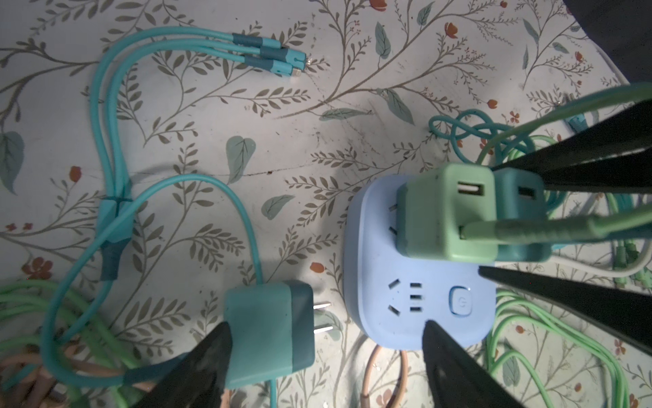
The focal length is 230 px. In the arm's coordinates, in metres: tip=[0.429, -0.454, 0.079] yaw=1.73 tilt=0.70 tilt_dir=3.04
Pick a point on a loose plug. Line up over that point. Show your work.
Loose plug: pixel (268, 335)
Spot straight below the gripper: (311, 315)
Gap right in the picture ≈ -0.022 m
Gap up in the picture ≈ -0.008 m
Picture right, in the arm's axes = (cos(yaw), sin(yaw)) = (cos(1.73), sin(1.73)) = (-0.159, 0.987)
Picture up, in the arm's axes = (-sin(yaw), cos(yaw)) = (-0.987, -0.159)
Move = gap right × picture right + gap up × picture up = -0.022 × (-0.159, 0.987) + (-0.008) × (-0.987, -0.159) = (0.011, -0.020) m
Target = tip + move = (0.429, -0.454) + (0.011, -0.020) = (0.440, -0.474) m
Length of the move = √(0.011² + (-0.020)²) = 0.023 m
Already lined up (within 0.02 m)? 0.023 ≥ 0.02, so no
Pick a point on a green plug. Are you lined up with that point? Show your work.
Green plug: pixel (444, 219)
Spot straight below the gripper: (311, 315)
Gap right in the picture ≈ 0.047 m
Gap up in the picture ≈ 0.043 m
Picture right, in the arm's axes = (cos(yaw), sin(yaw)) = (cos(1.73), sin(1.73)) = (-0.159, 0.987)
Picture up, in the arm's axes = (-sin(yaw), cos(yaw)) = (-0.987, -0.159)
Move = gap right × picture right + gap up × picture up = 0.047 × (-0.159, 0.987) + 0.043 × (-0.987, -0.159) = (-0.050, 0.040) m
Target = tip + move = (0.429, -0.454) + (-0.050, 0.040) = (0.379, -0.414) m
Length of the move = √((-0.050)² + 0.040²) = 0.064 m
Lined up (within 0.02 m)? 0.064 ≥ 0.02, so no
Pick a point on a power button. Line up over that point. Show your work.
Power button: pixel (460, 300)
Spot straight below the gripper: (311, 315)
Gap right in the picture ≈ 0.093 m
Gap up in the picture ≈ 0.003 m
Picture right, in the arm's axes = (cos(yaw), sin(yaw)) = (cos(1.73), sin(1.73)) = (-0.159, 0.987)
Picture up, in the arm's axes = (-sin(yaw), cos(yaw)) = (-0.987, -0.159)
Move = gap right × picture right + gap up × picture up = 0.093 × (-0.159, 0.987) + 0.003 × (-0.987, -0.159) = (-0.018, 0.091) m
Target = tip + move = (0.429, -0.454) + (-0.018, 0.091) = (0.411, -0.363) m
Length of the move = √((-0.018)² + 0.091²) = 0.093 m
Already lined up (within 0.02 m)? 0.093 ≥ 0.02, so no
